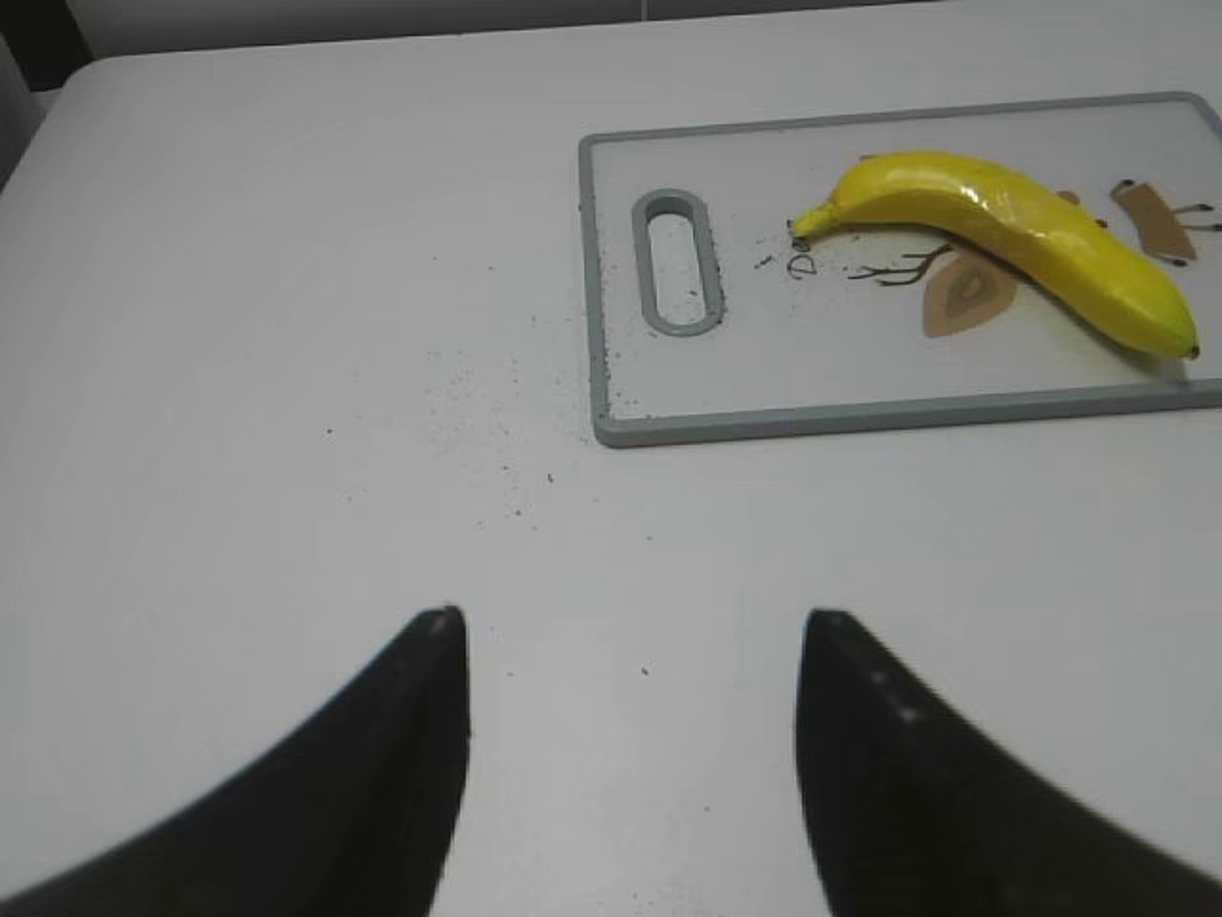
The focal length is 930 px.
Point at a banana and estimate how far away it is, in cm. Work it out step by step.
Pixel: (1012, 232)
Edge pixels: (839, 183), (1184, 296)
Apparent size = sqrt((1184 - 839)**2 + (296 - 183)**2) = 363 px
Physical size ~ 16.2 cm
Distance from the camera = focal length * physical size / apparent size = 930 * 16.2 / 363 = 41.5 cm
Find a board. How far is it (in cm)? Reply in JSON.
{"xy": [764, 411], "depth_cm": 41.8}
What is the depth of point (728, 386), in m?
0.429
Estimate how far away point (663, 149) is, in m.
0.545
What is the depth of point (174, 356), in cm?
47.3
